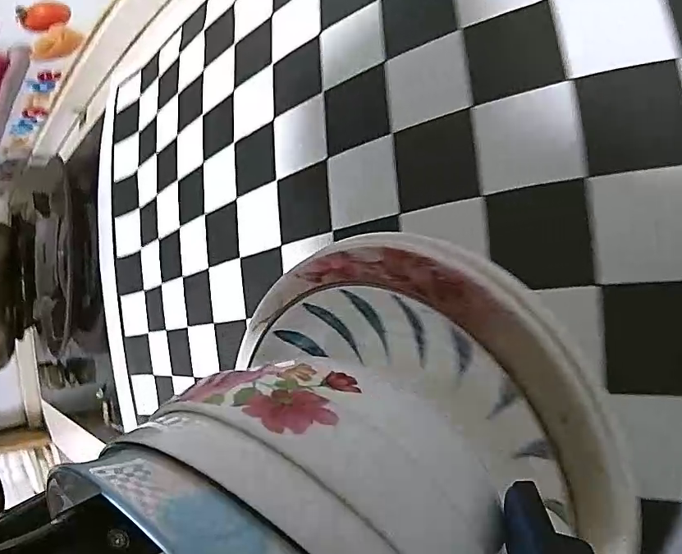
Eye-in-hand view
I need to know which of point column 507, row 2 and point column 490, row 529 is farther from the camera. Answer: point column 507, row 2
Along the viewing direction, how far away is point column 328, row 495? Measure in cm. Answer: around 9.3 centimetres
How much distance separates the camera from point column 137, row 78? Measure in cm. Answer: around 44.5 centimetres
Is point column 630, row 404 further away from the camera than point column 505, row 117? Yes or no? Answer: no
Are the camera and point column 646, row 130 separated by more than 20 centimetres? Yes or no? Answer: no
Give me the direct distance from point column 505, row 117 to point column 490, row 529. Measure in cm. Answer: around 14.2 centimetres
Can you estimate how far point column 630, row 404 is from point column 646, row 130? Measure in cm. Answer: around 9.2 centimetres
